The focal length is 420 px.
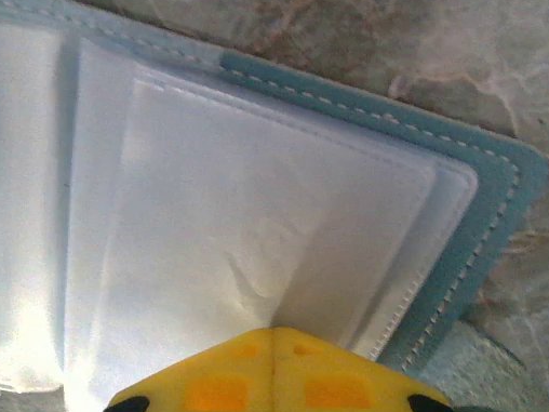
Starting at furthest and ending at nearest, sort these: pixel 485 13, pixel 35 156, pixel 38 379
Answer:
pixel 38 379, pixel 35 156, pixel 485 13

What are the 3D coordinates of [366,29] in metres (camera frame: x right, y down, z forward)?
(0.015, -0.029, 0.068)

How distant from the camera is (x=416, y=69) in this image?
70 mm

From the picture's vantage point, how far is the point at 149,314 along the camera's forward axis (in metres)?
0.10

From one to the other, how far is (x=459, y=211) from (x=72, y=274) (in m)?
0.09

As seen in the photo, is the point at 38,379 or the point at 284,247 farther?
the point at 38,379

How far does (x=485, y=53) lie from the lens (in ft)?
0.22

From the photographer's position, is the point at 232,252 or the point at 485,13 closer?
the point at 485,13

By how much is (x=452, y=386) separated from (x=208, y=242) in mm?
66

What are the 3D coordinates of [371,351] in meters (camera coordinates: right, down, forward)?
(0.022, 0.033, 0.098)

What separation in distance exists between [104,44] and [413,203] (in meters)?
0.06

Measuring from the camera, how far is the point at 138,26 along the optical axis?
0.237 ft

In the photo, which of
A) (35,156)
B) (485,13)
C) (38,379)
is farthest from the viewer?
(38,379)

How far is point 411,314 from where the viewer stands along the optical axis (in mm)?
91

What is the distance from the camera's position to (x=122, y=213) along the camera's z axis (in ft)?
0.29

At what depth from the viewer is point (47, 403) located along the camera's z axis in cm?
13.4

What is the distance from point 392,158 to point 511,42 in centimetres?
2.6

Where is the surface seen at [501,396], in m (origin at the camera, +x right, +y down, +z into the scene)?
(0.054, 0.045, 0.100)

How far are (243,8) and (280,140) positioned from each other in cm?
2.3

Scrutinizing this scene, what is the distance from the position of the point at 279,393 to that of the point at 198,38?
2.35 inches

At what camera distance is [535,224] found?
0.08 meters

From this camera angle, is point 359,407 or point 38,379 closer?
point 359,407

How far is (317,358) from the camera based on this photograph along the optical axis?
77 mm
